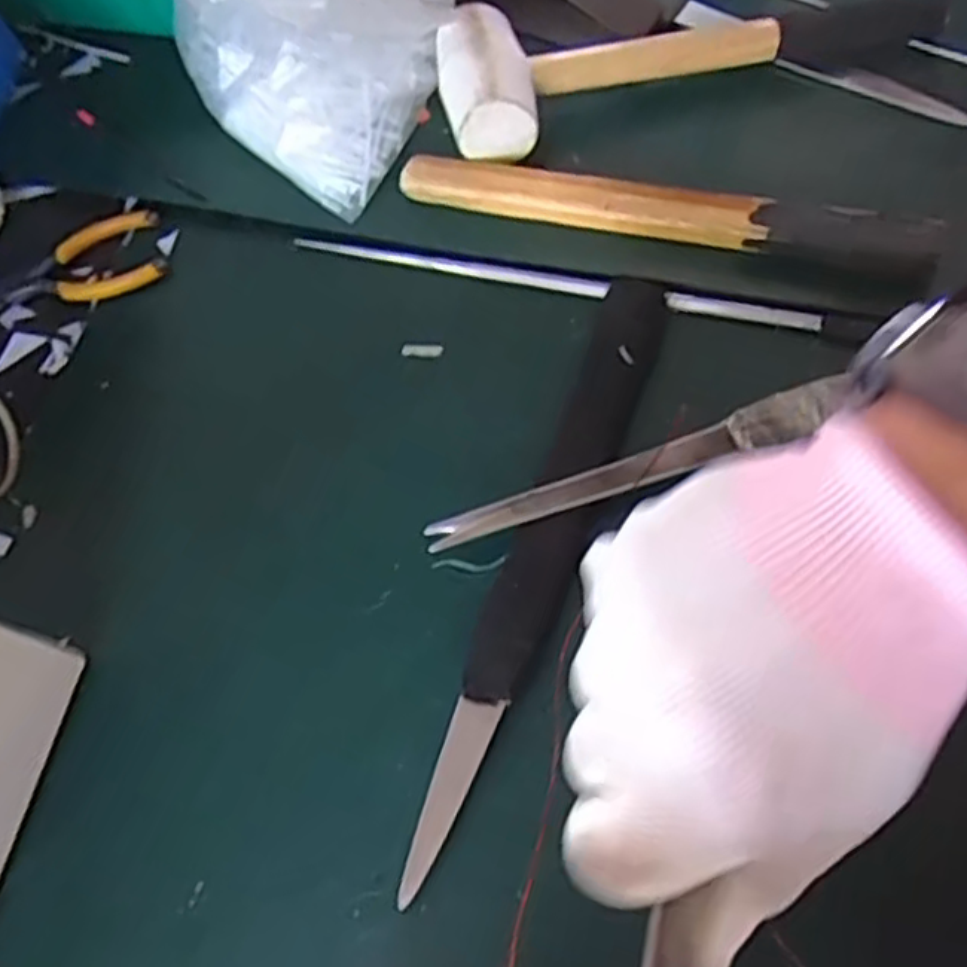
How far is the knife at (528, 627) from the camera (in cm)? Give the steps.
Edges: (648, 282), (400, 912)
Real size across the line of sight ≈ 28.0 cm
Size in pixels = √((648 - 400)² + (912 - 282)²) = 677 px
Focal length ≈ 920 px
Distance = focal length · real size / size in pixels = 920 · 28.0 / 677 = 38.1 cm
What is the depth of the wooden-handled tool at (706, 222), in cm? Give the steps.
Edges: (402, 174), (941, 253)
Real size across the line of sight ≈ 26.0 cm
Size in pixels = √((941 - 402)² + (253 - 174)²) = 545 px
Distance = focal length · real size / size in pixels = 920 · 26.0 / 545 = 43.9 cm
